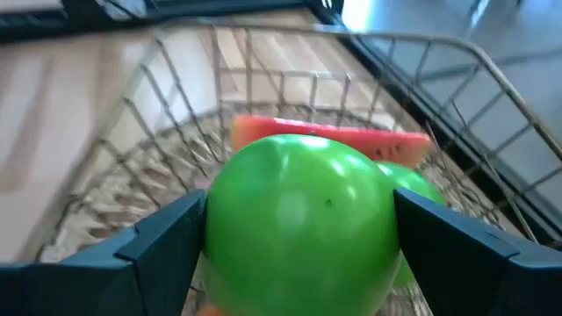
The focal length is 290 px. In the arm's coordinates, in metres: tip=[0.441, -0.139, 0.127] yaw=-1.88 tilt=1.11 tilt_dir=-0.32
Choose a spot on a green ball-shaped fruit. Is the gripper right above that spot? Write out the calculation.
Green ball-shaped fruit: pixel (301, 249)
Where the gripper would land: (308, 207)
Gap right in the image ≈ -0.006 m
Gap up in the image ≈ -0.025 m
Image right, in the arm's axes = (cos(yaw), sin(yaw)) = (cos(-1.88), sin(-1.88)) = (-0.304, -0.953)
Image up, in the arm's axes = (-sin(yaw), cos(yaw)) = (0.953, -0.304)
Move = gap right · image right + gap up · image up = -0.006 · (-0.304, -0.953) + (-0.025) · (0.953, -0.304) = (-0.022, 0.013) m
Goal = tip + move = (0.441, -0.139) + (-0.022, 0.013) = (0.419, -0.126) m
Distance to move = √((-0.022)² + 0.013²) = 0.026 m
Lined up (within 0.02 m)? 0.026 ≥ 0.02, so no
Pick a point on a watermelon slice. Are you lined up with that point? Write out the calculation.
Watermelon slice: pixel (399, 147)
Where the gripper would land: (308, 207)
Gap right in the image ≈ 0.067 m
Gap up in the image ≈ 0.072 m
Image right, in the arm's axes = (cos(yaw), sin(yaw)) = (cos(-1.88), sin(-1.88)) = (-0.304, -0.953)
Image up, in the arm's axes = (-sin(yaw), cos(yaw)) = (0.953, -0.304)
Move = gap right · image right + gap up · image up = 0.067 · (-0.304, -0.953) + 0.072 · (0.953, -0.304) = (0.048, -0.086) m
Goal = tip + move = (0.441, -0.139) + (0.048, -0.086) = (0.489, -0.225) m
Distance to move = √(0.048² + (-0.086)²) = 0.098 m
Lined up (within 0.02 m)? 0.098 ≥ 0.02, so no
